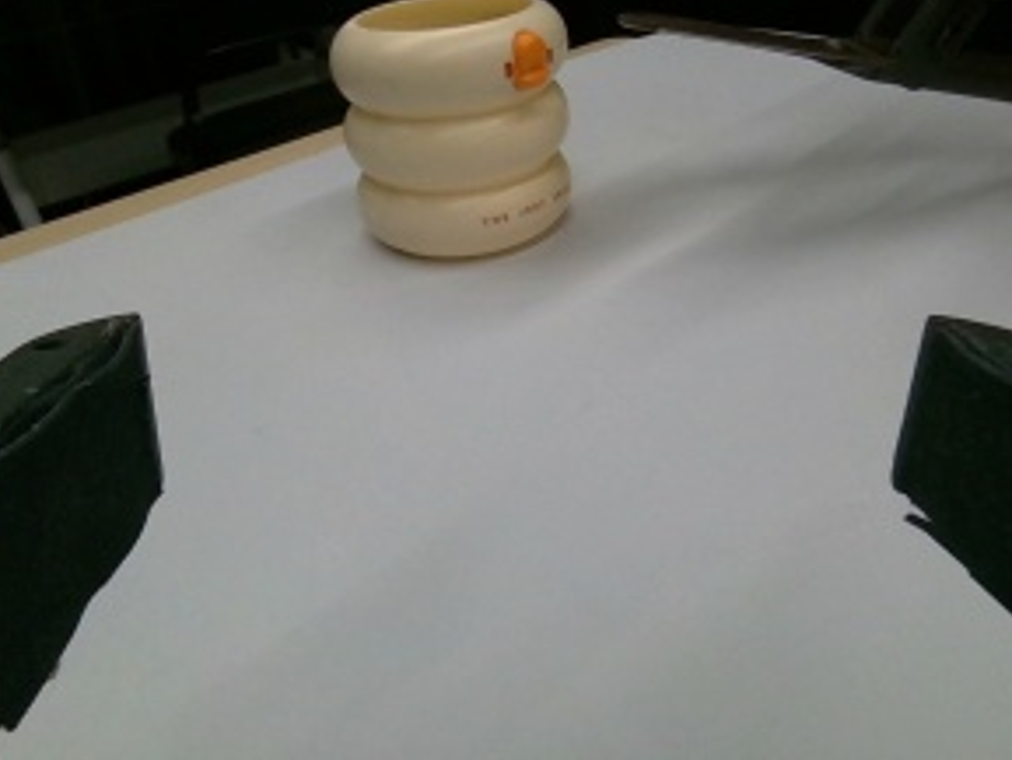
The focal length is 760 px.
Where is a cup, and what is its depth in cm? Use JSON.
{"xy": [442, 61], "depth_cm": 29.5}
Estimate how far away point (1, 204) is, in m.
1.581
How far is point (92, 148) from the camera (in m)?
1.559
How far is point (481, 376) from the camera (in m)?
0.275
